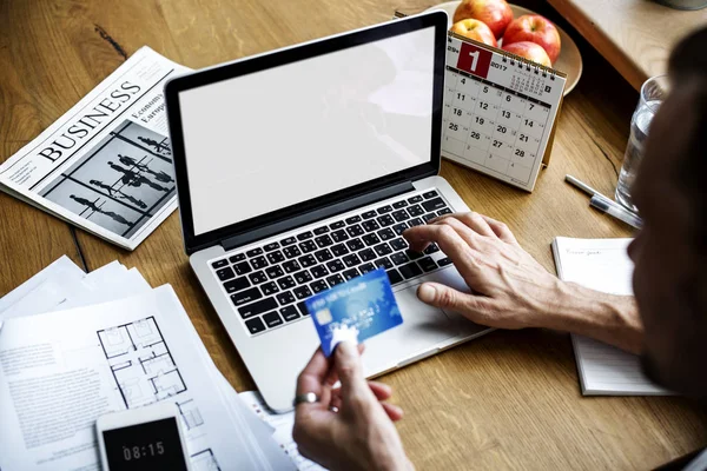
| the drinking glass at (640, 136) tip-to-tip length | 0.15 m |
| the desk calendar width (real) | 0.15 m |
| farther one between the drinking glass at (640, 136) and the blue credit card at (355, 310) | the drinking glass |
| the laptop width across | 0.31 m |
